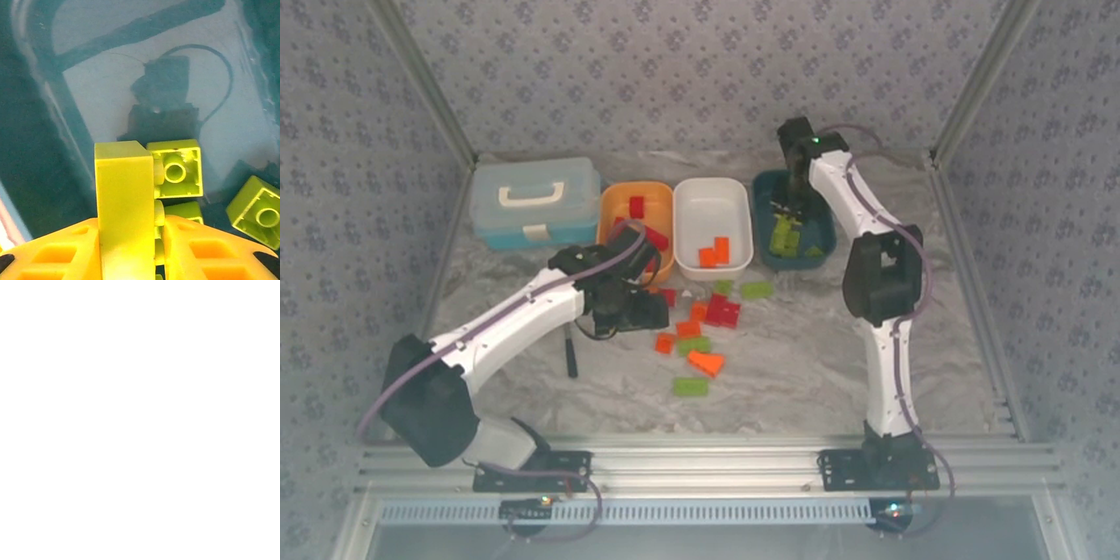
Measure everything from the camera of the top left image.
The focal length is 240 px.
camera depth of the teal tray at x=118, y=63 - 0.155 m
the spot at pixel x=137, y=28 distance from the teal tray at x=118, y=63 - 0.024 m
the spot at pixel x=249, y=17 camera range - 0.138 m
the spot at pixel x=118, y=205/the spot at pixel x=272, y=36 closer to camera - The spot at pixel x=118, y=205
